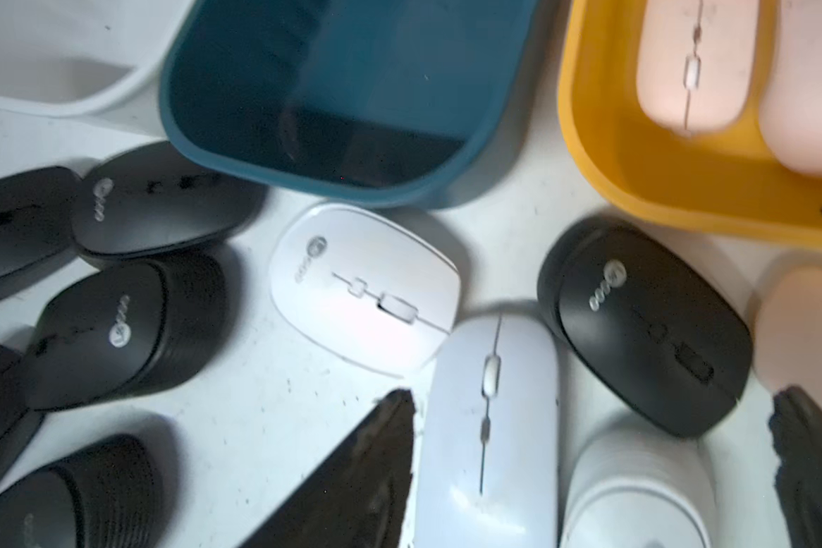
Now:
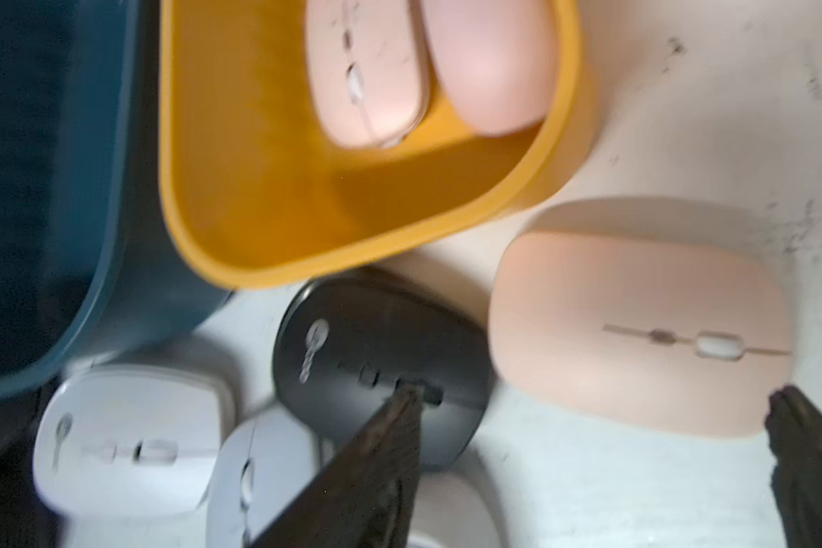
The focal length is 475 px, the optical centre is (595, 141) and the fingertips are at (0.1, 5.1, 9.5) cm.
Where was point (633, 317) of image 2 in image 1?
out of view
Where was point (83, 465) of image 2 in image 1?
[328, 288]
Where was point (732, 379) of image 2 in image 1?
out of view
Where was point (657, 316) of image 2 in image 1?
out of view
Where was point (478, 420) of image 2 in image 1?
[728, 410]
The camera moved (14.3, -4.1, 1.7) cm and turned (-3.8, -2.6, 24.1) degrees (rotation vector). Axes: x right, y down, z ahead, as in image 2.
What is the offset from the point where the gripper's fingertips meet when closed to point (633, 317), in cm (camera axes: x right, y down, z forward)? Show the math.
In image 1: out of view, so can't triangulate
Depth by eye ≈ 16.0 cm
Right of the camera ≈ 1.3 cm
Down from the camera ≈ 5.5 cm
Offset = (right, down, depth) − fingertips = (1.3, 5.5, 16.0) − (0.1, 5.1, 9.5) = (1.2, 0.4, 6.5) cm
If I closed now, would that point be between the fingertips? no
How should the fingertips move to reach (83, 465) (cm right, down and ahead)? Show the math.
In image 1: (328, 288)
Lens distortion: small
With the camera's turn undone = (328, 288) rotated by (3.8, 2.6, -24.1) degrees = (434, 339)
Disparity in x = 434 − 83 = 351 px
Pixels from centre = 434 − 595 = -161 px
Depth = (focal length × move right − pixels from centre × move ahead) ÷ disparity = (475 × 14.3 − (-161) × 1.7) ÷ 351 = (6792.5 − (-273.7)) ÷ 351 = 7066.2 ÷ 351 = 20.1 cm
Right of the camera ≈ -21.8 cm
Down from the camera ≈ 12.8 cm
Offset = (right, down, depth) − fingertips = (-21.8, 12.8, 20.1) − (0.1, 5.1, 9.5) = (-21.9, 7.7, 10.6) cm
If I closed now, would that point be between the fingertips? no
